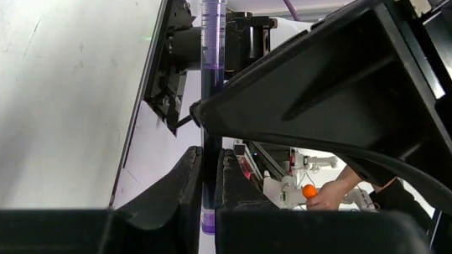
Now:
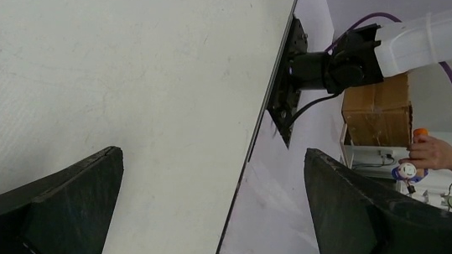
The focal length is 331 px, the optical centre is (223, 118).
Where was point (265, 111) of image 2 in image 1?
[141, 103]
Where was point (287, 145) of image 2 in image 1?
[174, 133]
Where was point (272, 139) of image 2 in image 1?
[155, 131]
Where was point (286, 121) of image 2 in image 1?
[169, 108]
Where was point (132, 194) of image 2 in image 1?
out of view
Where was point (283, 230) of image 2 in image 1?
hidden
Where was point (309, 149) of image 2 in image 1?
on the gripper
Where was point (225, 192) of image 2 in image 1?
hidden
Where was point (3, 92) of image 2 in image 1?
out of view
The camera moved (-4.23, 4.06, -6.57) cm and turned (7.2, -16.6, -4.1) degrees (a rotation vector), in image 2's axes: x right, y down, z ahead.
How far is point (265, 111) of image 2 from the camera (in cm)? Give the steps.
Same point in image 1: (141, 103)
Lens distortion: small
Without the rotation = (141, 103) rotated by (-7.2, 16.6, 4.1) degrees = (238, 142)
Disparity in y = 142 - 111 = 31 px
Pixels from centre = 142 - 118 = 24 px
Depth = (focal length · move down - pixels from centre · move ahead) / disparity = (331 · 4.06 - 24 · (-6.57)) / 31 = (1343.86 - (-157.68)) / 31 = 1501.54 / 31 = 48.4 cm
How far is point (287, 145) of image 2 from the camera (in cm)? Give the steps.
Same point in image 1: (174, 133)
Lens distortion: small
Without the rotation = (174, 133) rotated by (-7.2, 16.6, 4.1) degrees = (268, 175)
Disparity in y = 175 - 145 = 30 px
Pixels from centre = 175 - 118 = 57 px
Depth = (focal length · move down - pixels from centre · move ahead) / disparity = (331 · 4.06 - 57 · (-6.57)) / 30 = (1343.86 - (-374.49)) / 30 = 1718.35 / 30 = 57.3 cm
